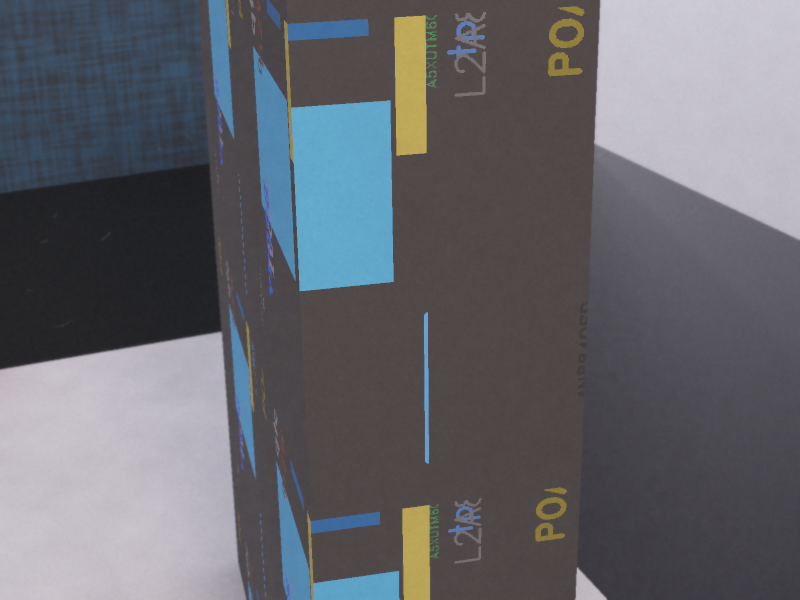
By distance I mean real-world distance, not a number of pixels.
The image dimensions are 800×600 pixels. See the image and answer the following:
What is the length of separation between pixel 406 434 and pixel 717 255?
53.5cm

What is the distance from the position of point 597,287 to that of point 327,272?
19.40 inches

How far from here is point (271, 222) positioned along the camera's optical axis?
0.950ft

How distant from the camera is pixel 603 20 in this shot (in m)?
2.702

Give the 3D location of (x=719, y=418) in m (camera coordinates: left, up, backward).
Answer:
(-0.138, -0.051, -0.595)

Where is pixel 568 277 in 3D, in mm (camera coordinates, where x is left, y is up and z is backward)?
(-33, 4, -268)

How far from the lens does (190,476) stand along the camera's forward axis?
0.555m

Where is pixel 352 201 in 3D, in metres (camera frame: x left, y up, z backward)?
(0.009, 0.018, -0.252)

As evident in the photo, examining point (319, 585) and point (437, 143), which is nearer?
point (437, 143)

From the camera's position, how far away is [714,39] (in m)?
2.628

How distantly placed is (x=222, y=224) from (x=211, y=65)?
48mm

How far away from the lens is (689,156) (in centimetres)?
273.2

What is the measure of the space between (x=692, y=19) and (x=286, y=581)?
244.7 cm

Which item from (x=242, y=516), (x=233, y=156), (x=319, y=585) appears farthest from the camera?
(x=242, y=516)

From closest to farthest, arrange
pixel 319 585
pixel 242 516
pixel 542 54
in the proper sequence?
pixel 542 54
pixel 319 585
pixel 242 516

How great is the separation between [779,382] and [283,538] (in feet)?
1.175

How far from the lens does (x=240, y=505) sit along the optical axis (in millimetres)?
457

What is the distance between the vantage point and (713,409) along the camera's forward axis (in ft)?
1.979

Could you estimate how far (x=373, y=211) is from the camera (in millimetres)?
254

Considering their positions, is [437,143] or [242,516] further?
[242,516]

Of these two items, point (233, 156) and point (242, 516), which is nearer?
point (233, 156)

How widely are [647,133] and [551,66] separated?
100.73 inches

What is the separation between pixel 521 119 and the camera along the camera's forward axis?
25.4cm
